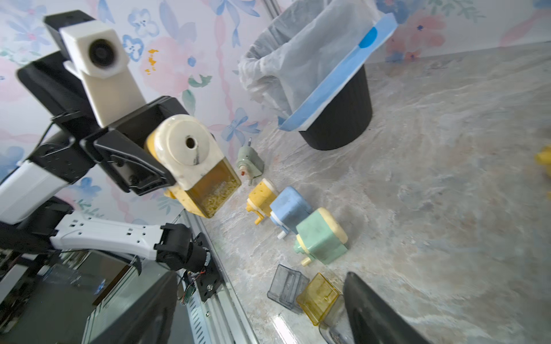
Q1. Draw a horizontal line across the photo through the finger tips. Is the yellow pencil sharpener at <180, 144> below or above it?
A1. The yellow pencil sharpener at <180, 144> appears above the finger tips in the photo.

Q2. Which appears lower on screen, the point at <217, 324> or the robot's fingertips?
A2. The point at <217, 324> is lower in the photo.

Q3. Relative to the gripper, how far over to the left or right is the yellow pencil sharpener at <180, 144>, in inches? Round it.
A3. It comes to 3 in left.

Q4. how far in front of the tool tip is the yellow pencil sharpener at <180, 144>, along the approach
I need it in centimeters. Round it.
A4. The yellow pencil sharpener at <180, 144> is 8 cm ahead.

